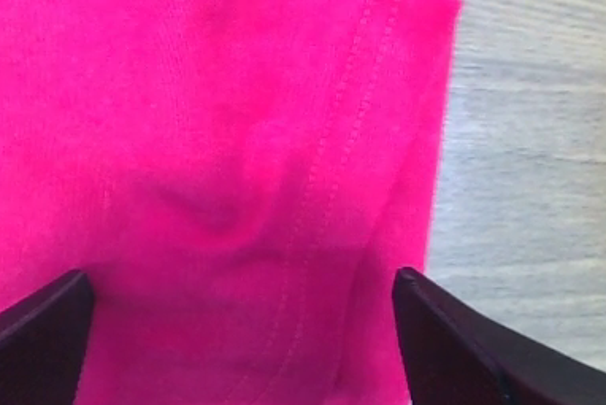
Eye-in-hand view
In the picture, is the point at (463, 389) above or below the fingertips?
below
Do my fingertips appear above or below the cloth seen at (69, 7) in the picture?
below
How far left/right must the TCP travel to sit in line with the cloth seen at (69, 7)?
left by 3.7 centimeters
